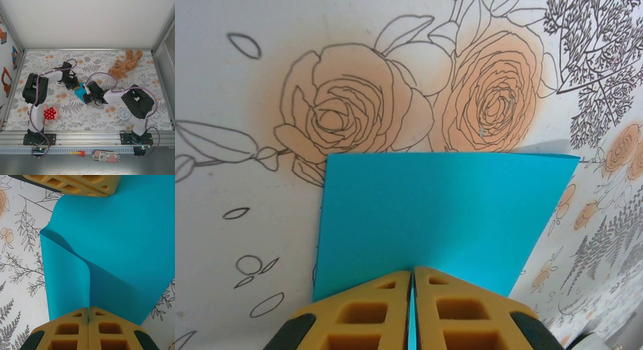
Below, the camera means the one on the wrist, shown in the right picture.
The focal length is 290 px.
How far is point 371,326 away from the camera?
0.059 metres

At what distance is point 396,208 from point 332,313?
28 mm

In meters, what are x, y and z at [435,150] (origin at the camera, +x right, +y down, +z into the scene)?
(0.008, -0.006, 0.074)

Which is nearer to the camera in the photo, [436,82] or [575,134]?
[436,82]

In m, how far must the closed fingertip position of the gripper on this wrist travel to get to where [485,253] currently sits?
0.032

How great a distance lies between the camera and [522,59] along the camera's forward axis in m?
0.076

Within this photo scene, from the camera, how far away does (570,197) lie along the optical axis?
135 mm

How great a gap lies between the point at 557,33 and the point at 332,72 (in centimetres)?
6.5

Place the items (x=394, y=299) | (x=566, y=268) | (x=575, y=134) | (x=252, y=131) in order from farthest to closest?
(x=566, y=268), (x=575, y=134), (x=394, y=299), (x=252, y=131)

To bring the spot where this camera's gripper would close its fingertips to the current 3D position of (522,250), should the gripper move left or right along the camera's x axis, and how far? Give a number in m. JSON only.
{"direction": "right", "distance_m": 0.047}

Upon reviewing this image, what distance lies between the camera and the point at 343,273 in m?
0.076

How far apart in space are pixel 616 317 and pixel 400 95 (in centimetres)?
57.0

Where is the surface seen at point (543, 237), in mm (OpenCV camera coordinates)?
(67, 30, 140)

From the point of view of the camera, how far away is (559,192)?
11.4 centimetres

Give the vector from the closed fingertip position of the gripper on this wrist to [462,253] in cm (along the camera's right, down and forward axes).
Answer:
(1.8, -0.8, 0.6)

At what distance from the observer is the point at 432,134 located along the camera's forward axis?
0.072 m

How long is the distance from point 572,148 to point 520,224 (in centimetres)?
3.8

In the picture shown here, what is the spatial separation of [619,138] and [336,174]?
0.140 metres

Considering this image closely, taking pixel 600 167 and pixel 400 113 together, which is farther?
pixel 600 167

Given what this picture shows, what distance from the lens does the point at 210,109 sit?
45mm

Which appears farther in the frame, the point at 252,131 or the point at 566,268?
the point at 566,268

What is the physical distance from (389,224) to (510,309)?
3.5cm

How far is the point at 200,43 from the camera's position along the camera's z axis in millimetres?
40

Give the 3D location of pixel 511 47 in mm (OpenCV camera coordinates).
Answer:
(27, -32, 72)

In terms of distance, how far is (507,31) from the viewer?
69mm

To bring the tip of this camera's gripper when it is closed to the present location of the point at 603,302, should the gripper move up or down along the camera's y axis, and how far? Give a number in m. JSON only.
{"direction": "down", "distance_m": 0.110}

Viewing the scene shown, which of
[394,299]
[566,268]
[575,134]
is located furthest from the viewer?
[566,268]
